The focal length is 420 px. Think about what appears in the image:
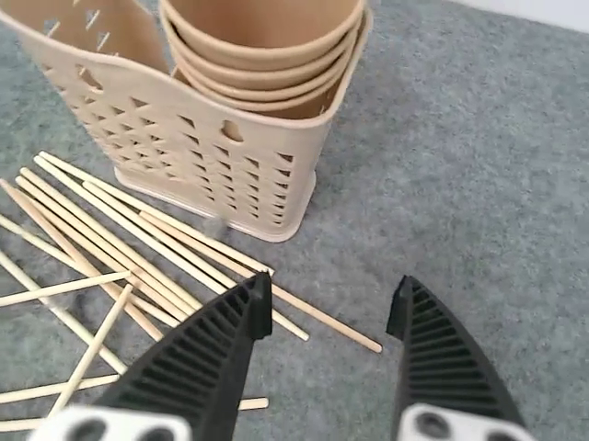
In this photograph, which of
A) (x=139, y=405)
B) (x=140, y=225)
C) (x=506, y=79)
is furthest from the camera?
(x=506, y=79)

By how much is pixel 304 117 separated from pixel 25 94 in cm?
26.7

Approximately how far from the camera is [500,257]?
0.312 meters

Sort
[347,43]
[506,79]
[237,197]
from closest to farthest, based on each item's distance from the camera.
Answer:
[347,43] < [237,197] < [506,79]

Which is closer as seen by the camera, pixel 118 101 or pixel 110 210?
pixel 118 101

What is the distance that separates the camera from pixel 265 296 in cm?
12.2

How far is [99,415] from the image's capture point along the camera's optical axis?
0.074 m

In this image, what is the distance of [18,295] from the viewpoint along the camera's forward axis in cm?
27.3

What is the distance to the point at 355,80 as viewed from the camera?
359 millimetres

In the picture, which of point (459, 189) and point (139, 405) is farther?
point (459, 189)

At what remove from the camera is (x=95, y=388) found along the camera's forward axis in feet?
0.852

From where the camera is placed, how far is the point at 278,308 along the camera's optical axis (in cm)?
28.5

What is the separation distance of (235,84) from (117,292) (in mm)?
182

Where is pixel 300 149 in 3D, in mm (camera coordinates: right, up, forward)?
(4, 28, 174)

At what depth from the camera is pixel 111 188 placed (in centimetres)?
30.3

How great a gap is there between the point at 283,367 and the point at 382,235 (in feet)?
0.384

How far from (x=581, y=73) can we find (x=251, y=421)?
407 mm

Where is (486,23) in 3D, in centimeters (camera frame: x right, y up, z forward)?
(18.4, 18.1, 39.4)

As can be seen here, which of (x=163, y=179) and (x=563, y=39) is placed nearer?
(x=163, y=179)

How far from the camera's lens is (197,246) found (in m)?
0.293

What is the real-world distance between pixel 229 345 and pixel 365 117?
0.920ft

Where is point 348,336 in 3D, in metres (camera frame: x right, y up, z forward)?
(0.039, -0.082, 0.283)

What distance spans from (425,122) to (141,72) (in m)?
0.255
